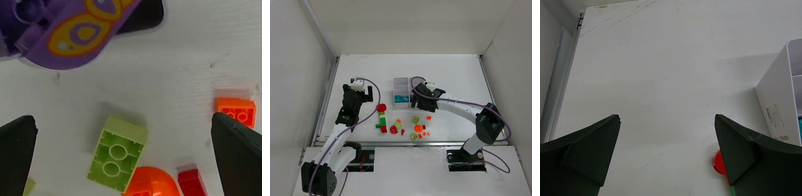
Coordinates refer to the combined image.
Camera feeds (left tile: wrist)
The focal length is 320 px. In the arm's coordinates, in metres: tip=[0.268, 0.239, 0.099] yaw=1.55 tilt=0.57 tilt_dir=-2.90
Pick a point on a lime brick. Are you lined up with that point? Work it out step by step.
Lime brick: pixel (117, 154)
Where the gripper would land: (145, 72)
Gap right in the image ~ -0.019 m
Gap up in the image ~ -0.055 m
Image right, in the arm's axes = (cos(yaw), sin(yaw)) = (cos(1.55), sin(1.55)) = (0.021, 1.000)
Image up, in the arm's axes = (-sin(yaw), cos(yaw)) = (-1.000, 0.021)
Move = gap right * image right + gap up * image up = -0.019 * (0.021, 1.000) + (-0.055) * (-1.000, 0.021) = (0.055, -0.020) m
Goal = tip + move = (0.268, 0.239) + (0.055, -0.020) = (0.323, 0.219) m
Distance to move = sqrt(0.055**2 + (-0.020)**2) = 0.059 m
Lined up (within 0.02 m)? 0.059 >= 0.02, so no
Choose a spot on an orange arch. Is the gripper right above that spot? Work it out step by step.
Orange arch: pixel (157, 190)
Where the gripper would land: (145, 72)
Gap right in the image ~ 0.009 m
Gap up in the image ~ -0.092 m
Image right, in the arm's axes = (cos(yaw), sin(yaw)) = (cos(1.55), sin(1.55)) = (0.021, 1.000)
Image up, in the arm's axes = (-sin(yaw), cos(yaw)) = (-1.000, 0.021)
Move = gap right * image right + gap up * image up = 0.009 * (0.021, 1.000) + (-0.092) * (-1.000, 0.021) = (0.092, 0.007) m
Goal = tip + move = (0.268, 0.239) + (0.092, 0.007) = (0.360, 0.246) m
Distance to move = sqrt(0.092**2 + 0.007**2) = 0.092 m
Lined up (within 0.02 m)? 0.092 >= 0.02, so no
